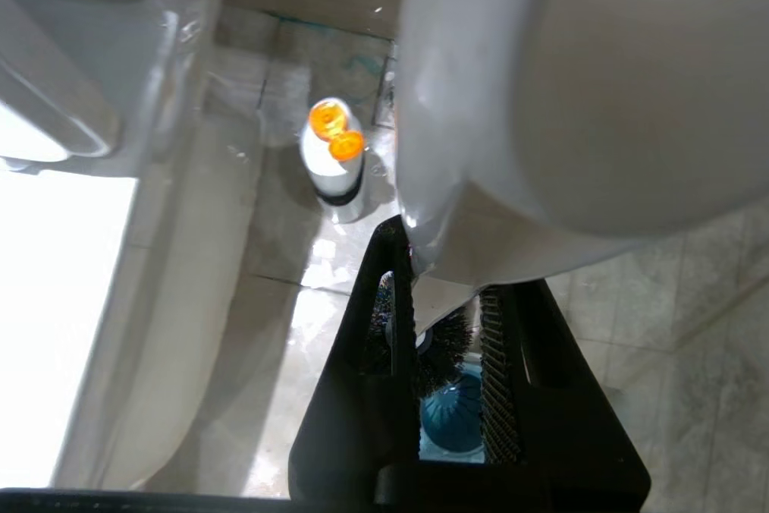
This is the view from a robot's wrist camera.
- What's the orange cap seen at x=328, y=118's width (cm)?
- 3.1 cm
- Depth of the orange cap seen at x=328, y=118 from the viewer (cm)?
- Depth: 41.6 cm.
